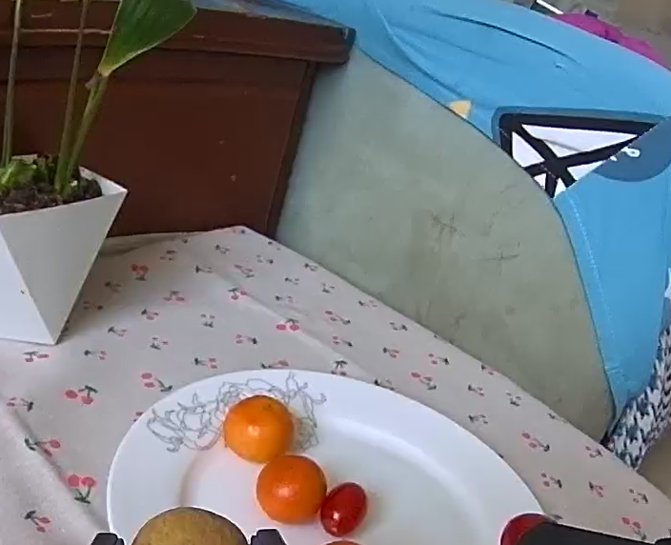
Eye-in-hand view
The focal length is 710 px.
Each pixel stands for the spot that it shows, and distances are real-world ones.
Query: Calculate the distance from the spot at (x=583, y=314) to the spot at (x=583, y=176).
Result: 9.1 centimetres
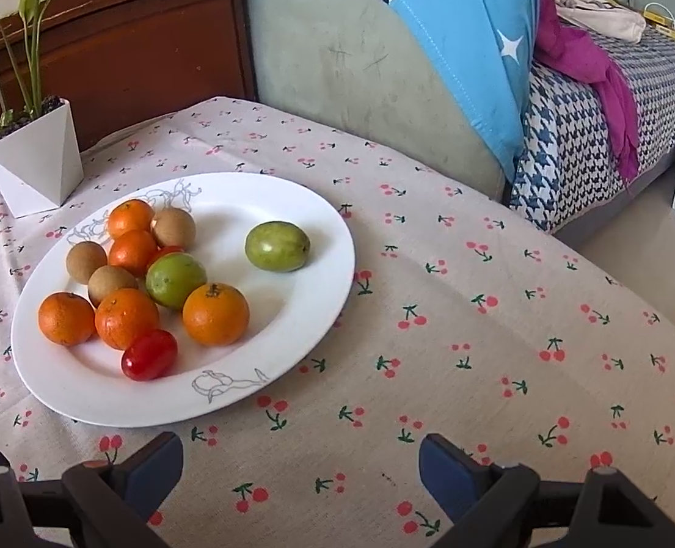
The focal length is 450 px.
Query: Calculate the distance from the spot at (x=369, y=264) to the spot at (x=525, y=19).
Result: 22.4 centimetres
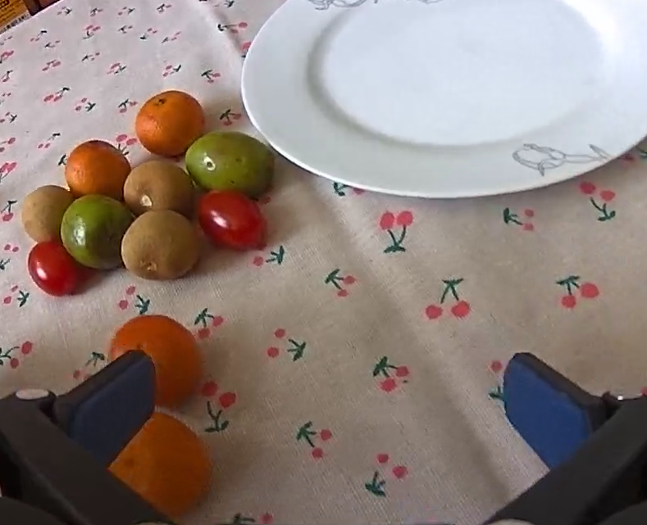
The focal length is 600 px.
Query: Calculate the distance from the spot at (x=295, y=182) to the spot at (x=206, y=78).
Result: 10.2 centimetres
